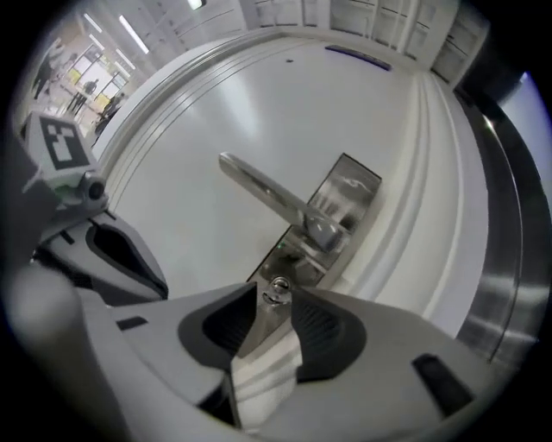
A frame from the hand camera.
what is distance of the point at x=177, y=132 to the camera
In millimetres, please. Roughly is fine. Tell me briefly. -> Maybe 235mm.
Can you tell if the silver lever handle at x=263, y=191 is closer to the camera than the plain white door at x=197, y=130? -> Yes
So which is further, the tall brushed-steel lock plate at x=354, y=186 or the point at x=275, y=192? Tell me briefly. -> The tall brushed-steel lock plate at x=354, y=186 lies farther out.
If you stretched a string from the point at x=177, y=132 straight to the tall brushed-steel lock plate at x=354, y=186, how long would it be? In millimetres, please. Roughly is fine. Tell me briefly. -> I'd say 387mm.
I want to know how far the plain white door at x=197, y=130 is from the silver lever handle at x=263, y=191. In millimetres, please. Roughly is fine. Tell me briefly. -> Looks like 257mm.
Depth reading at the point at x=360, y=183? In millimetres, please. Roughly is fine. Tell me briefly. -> About 151mm from the camera.
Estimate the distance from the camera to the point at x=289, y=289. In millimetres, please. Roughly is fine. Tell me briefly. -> The point at x=289, y=289 sits about 133mm away.
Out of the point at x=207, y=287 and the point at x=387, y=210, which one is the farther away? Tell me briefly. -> The point at x=207, y=287, by depth.
